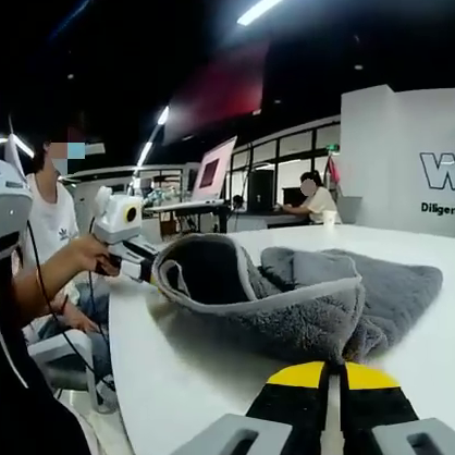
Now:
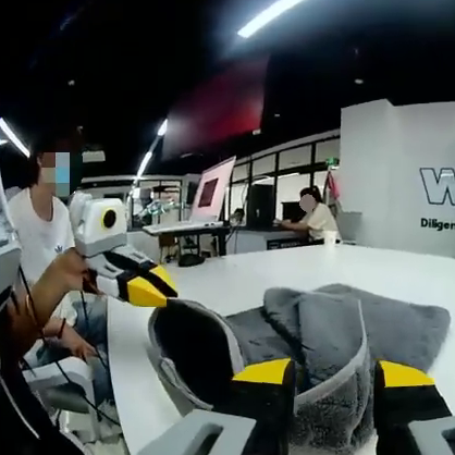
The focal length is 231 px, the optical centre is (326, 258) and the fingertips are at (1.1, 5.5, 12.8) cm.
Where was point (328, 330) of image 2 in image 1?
[320, 277]
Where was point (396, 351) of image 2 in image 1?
[385, 299]
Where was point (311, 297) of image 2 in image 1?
[306, 254]
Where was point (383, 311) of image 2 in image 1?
[375, 269]
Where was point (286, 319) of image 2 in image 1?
[281, 270]
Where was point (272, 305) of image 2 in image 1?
[269, 261]
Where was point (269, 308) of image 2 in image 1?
[265, 264]
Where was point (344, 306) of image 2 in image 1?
[338, 262]
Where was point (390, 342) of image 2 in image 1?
[379, 291]
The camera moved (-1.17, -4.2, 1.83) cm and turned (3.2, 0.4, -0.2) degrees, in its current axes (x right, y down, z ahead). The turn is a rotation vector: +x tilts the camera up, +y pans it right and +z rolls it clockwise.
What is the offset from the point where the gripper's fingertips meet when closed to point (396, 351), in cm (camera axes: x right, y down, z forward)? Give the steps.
In image 1: (385, 299)
Lens distortion: too large to triangulate
Estimated depth ≈ 22.7 cm
Right of the camera ≈ 7.6 cm
Down from the camera ≈ 10.1 cm
From the fingertips = (right, down, depth) - fingertips = (7.6, 10.1, 22.7) - (1.1, 5.5, 12.8) = (6.5, 4.6, 9.9) cm
Would closing now pinch that exact spot? no
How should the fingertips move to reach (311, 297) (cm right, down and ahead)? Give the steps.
In image 1: (306, 254)
Lens distortion: small
Corrected for the turn = (306, 254) rotated by (-3.2, -0.4, 0.2) degrees = (304, 267)
Shift in y = 267 - 297 = -30 px
Pixels from centre = 267 - 258 = 9 px
Depth = (focal length * move down - pixels from centre * move ahead) / shift = (231 * (-4.2) - 9 * 1.83) / (-30) = (-970.2 - 16.47) / (-30) = -986.67 / (-30) = 32.9 cm
Right of the camera = (x - centre x) * depth / focal length = (311 - 326) * 32.9 / 231 = -2.1 cm
Down from the camera = (y - centre y) * depth / focal length = (297 - 258) * 32.9 / 231 = 5.6 cm
From the fingertips = (right, down, depth) - fingertips = (-2.1, 5.6, 32.9) - (1.1, 5.5, 12.8) = (-3.2, 0.1, 20.1) cm
Would closing now pinch that exact spot? no
